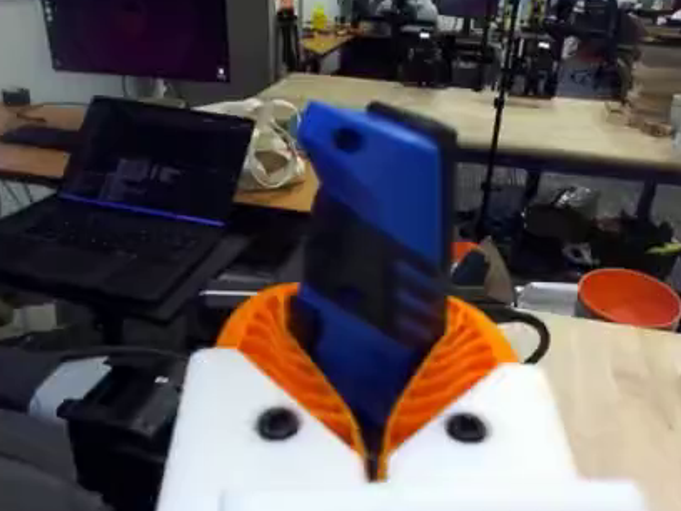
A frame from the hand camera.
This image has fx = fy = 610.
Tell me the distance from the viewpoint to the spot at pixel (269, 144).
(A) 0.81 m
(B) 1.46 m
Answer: (B)
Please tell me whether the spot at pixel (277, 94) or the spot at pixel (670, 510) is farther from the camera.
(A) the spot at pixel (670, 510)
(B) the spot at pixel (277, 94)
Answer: (B)
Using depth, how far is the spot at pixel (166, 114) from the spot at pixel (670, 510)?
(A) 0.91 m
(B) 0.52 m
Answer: (A)
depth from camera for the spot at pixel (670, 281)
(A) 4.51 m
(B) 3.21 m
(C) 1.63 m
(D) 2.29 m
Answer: (D)
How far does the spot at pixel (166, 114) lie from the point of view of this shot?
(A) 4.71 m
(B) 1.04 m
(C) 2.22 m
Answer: (B)
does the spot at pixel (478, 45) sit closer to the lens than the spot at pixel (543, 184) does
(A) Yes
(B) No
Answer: (B)
